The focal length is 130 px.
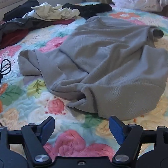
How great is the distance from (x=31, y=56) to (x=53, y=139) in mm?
287

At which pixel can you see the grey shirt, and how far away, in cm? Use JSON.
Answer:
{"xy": [101, 64], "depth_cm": 33.3}

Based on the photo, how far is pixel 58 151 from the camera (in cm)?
22.6

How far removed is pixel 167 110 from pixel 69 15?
2.356 ft

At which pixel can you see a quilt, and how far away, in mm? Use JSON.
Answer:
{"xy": [19, 113], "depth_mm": 310}

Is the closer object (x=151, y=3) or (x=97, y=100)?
(x=97, y=100)

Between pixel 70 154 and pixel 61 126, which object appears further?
pixel 61 126

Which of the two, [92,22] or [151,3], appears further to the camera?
[151,3]

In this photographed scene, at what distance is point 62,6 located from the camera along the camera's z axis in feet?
2.525

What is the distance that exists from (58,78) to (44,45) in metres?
0.251

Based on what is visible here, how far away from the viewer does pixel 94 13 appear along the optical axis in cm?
72.7

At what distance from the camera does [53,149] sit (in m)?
0.230

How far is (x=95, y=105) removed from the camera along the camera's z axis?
10.42 inches

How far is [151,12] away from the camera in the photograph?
2.539 feet

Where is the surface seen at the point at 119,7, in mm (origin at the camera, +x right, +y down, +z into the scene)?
(265, -569, 864)

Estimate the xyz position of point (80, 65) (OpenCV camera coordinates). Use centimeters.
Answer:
(-1.0, -5.0, 36.7)

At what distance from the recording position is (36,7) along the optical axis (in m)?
0.681

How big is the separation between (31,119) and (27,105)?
4.9 centimetres

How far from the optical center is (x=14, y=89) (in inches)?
14.48
